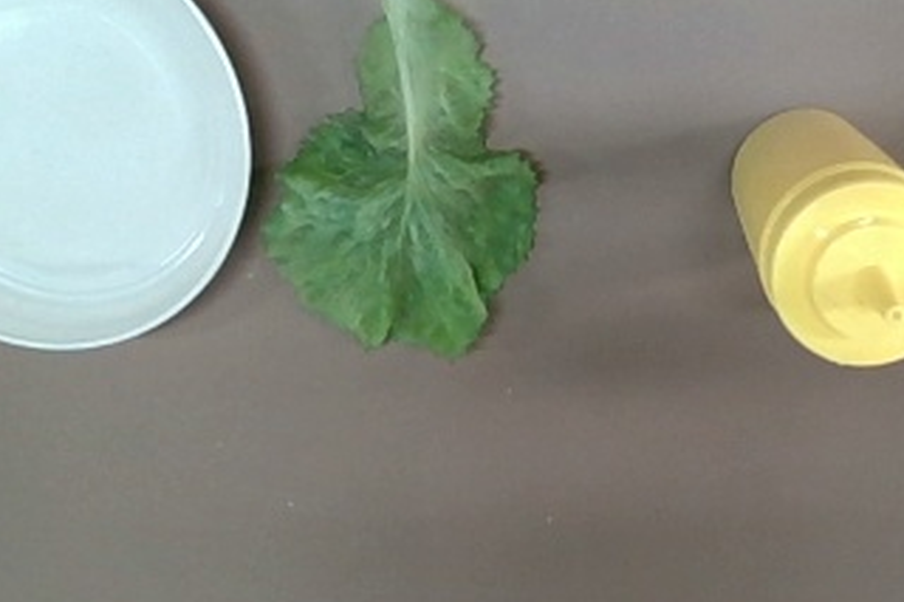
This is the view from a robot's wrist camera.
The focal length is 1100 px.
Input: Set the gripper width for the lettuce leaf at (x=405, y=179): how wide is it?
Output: roughly 0.111 m
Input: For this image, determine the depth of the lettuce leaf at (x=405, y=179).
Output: roughly 0.491 m
